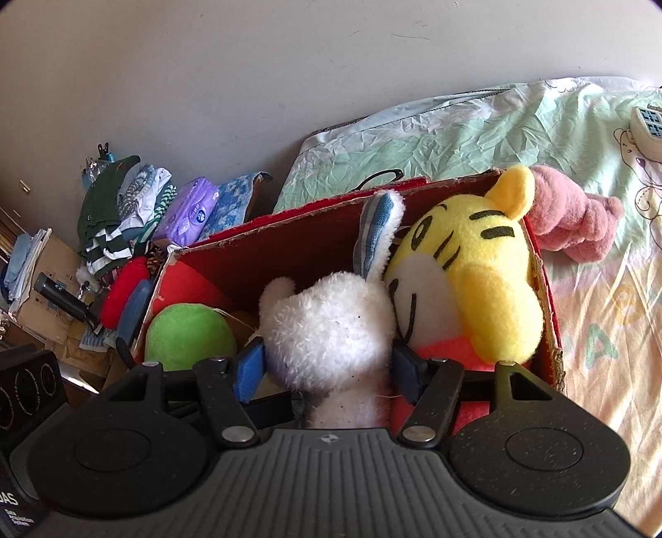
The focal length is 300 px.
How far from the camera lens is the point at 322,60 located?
1.507 ft

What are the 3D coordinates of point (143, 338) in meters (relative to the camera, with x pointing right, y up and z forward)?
(-0.164, -0.061, 0.229)

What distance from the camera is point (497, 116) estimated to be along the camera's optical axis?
0.377m

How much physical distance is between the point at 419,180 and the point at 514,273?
0.099 m

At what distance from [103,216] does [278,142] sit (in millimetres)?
420

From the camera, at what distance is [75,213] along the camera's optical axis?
1.016m

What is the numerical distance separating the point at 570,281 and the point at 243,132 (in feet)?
2.153

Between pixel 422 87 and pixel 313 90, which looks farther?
pixel 313 90

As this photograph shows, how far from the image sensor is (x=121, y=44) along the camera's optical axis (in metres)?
0.422

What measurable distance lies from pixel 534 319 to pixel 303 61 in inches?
21.77

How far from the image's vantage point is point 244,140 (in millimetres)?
641

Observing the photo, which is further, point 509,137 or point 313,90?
point 313,90

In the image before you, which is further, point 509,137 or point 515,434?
point 509,137

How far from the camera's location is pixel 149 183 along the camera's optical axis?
607 millimetres

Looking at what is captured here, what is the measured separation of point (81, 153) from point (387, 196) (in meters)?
1.081

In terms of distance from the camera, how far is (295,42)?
1.423ft

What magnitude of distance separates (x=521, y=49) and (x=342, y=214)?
0.472m

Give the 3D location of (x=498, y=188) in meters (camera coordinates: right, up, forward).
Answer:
(0.082, 0.039, 0.132)

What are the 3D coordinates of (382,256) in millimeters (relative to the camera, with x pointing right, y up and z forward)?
(25, 6, 152)

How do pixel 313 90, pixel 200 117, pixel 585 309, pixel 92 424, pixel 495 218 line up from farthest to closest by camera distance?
pixel 200 117 → pixel 313 90 → pixel 585 309 → pixel 495 218 → pixel 92 424

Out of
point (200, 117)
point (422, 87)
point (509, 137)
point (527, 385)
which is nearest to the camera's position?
point (527, 385)

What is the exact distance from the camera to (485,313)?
103 millimetres

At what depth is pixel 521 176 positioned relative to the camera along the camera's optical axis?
0.397ft
